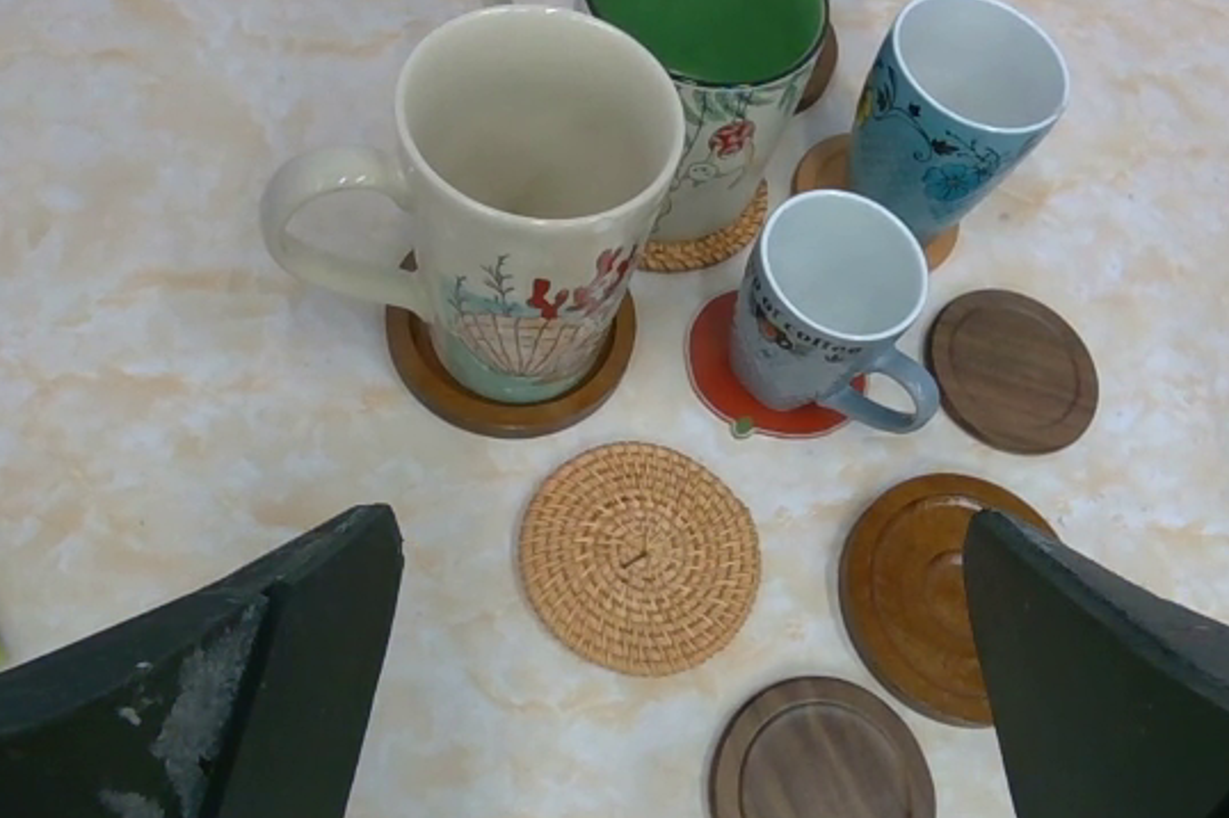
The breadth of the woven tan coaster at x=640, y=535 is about 99 mm.
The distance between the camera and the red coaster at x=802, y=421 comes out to 449 mm.
